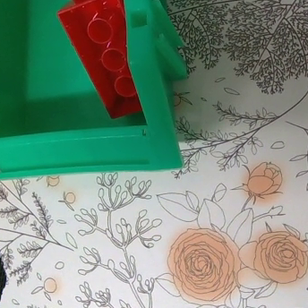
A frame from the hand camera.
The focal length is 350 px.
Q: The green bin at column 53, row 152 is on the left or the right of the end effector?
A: left
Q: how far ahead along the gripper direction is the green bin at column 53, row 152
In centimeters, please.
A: 9
